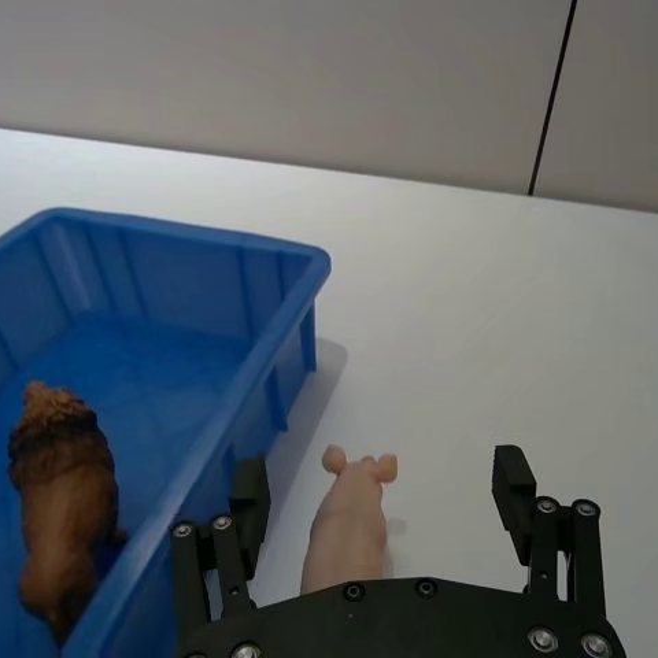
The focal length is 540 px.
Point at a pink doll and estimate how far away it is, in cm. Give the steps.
Position in the image: (347, 535)
Opposite edges: (316, 518), (386, 530)
Span in the image = sqrt((386 - 316)**2 + (530 - 518)**2) = 71 px
Real span ~ 2.6 cm
Distance from the camera = focal length * real span / span in the image = 540 * 2.6 / 71 = 19.8 cm
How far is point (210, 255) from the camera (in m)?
0.303
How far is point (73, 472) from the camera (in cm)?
19.5
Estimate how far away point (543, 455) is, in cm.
28.0
